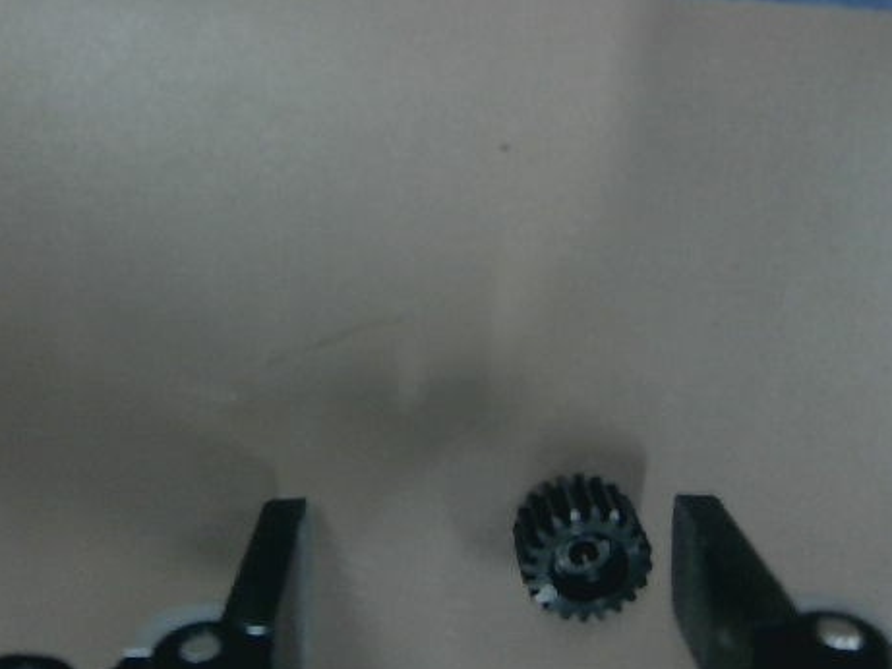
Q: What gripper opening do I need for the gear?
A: My estimate is 0.8 in.
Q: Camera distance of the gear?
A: Depth: 5.9 in.
